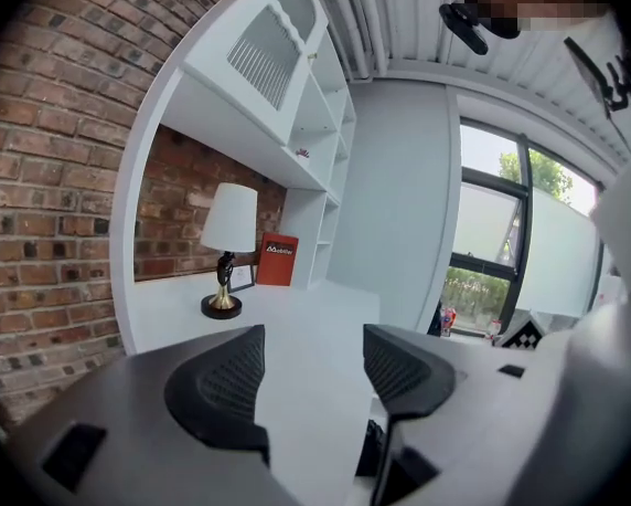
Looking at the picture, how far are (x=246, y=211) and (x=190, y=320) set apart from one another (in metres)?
0.344

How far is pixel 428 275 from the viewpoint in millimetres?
1136

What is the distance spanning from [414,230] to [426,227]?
3.92 inches

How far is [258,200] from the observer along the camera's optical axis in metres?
0.796

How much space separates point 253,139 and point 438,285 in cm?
145.2

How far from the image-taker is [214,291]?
22.46 inches

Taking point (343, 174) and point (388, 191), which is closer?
point (343, 174)

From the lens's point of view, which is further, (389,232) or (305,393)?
(389,232)

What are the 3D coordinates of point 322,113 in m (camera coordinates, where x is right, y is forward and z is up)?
(0.031, 0.598, 0.619)

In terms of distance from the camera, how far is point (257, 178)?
29.18 inches

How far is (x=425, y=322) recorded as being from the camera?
1.153 m

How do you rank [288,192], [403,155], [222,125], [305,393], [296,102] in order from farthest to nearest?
[403,155] > [288,192] > [296,102] > [222,125] > [305,393]

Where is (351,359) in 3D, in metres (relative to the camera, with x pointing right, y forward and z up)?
(0.094, 0.399, -0.285)

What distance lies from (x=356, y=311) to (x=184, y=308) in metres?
0.666

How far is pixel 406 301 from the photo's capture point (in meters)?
1.199

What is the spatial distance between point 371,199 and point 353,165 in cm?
34.1

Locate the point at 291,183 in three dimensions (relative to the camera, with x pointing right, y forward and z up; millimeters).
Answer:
(-117, 767, 337)

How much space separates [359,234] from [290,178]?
2.587 ft

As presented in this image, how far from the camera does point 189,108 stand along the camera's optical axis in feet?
0.744

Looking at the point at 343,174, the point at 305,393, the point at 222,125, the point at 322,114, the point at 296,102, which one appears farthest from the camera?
the point at 343,174

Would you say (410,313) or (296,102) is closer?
(296,102)

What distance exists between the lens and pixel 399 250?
120.0 cm

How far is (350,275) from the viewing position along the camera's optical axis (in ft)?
4.404
